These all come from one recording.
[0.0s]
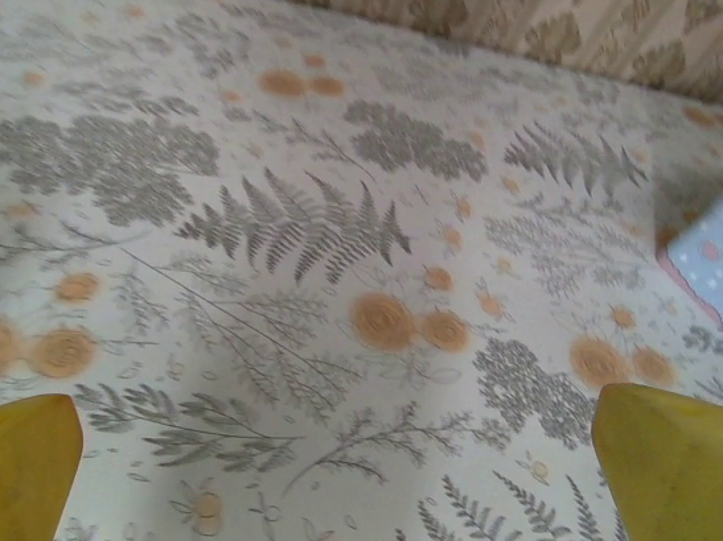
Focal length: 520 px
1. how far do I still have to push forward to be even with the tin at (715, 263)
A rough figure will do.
about 10 in
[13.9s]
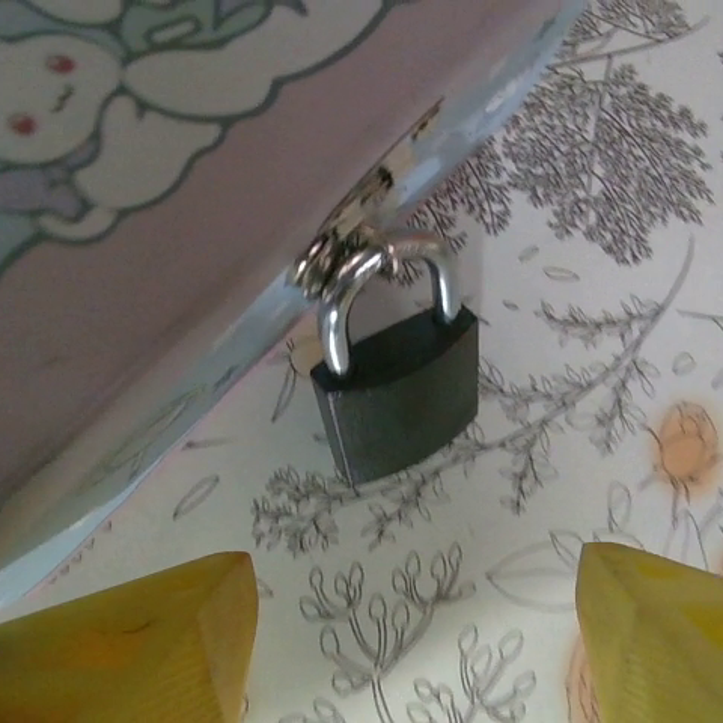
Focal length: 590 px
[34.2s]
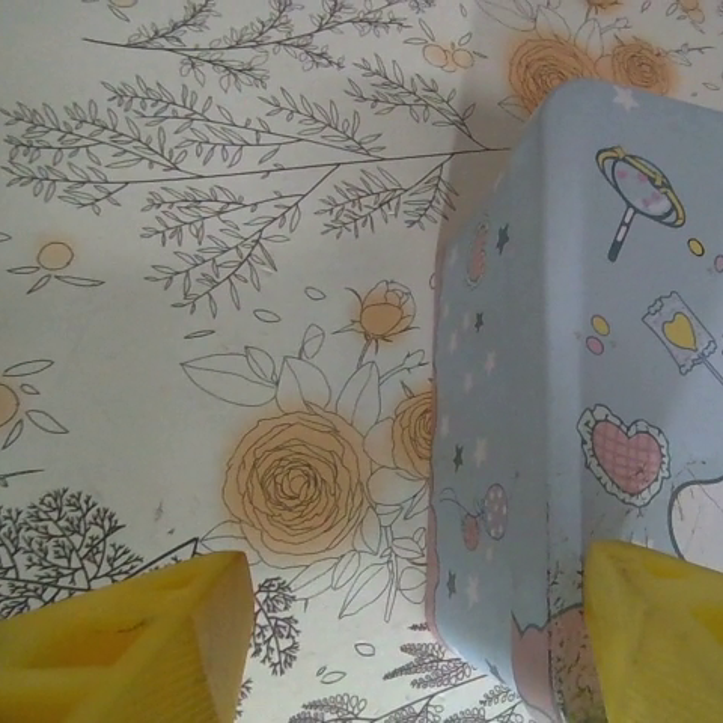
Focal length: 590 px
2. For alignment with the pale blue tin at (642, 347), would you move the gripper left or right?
right
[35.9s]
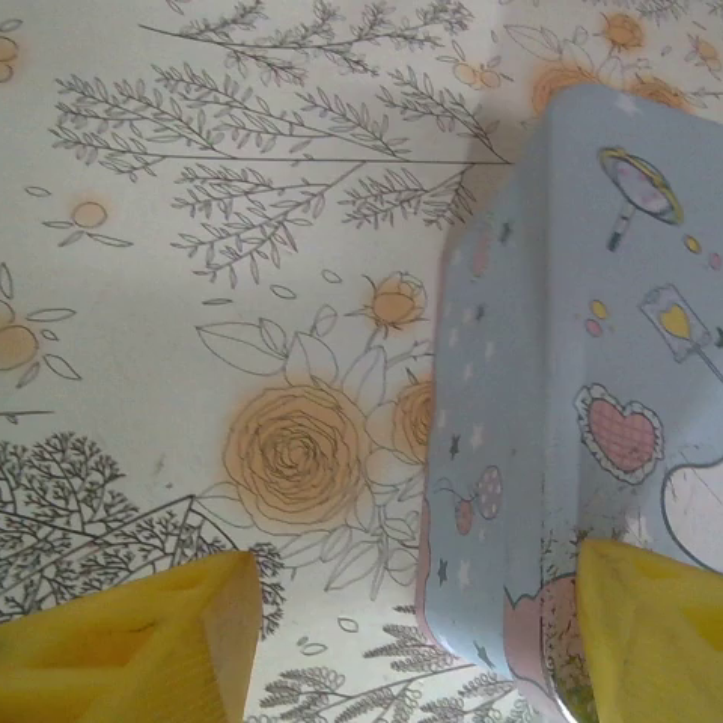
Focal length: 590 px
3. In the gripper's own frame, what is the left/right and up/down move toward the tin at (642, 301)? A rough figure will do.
right by 2 in, up by 1 in
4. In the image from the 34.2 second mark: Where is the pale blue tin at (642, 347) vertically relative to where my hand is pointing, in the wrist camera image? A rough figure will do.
up by 1 in
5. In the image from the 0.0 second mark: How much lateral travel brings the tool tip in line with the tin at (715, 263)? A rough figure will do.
right by 11 in
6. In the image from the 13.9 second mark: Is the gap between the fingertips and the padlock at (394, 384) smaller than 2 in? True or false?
true
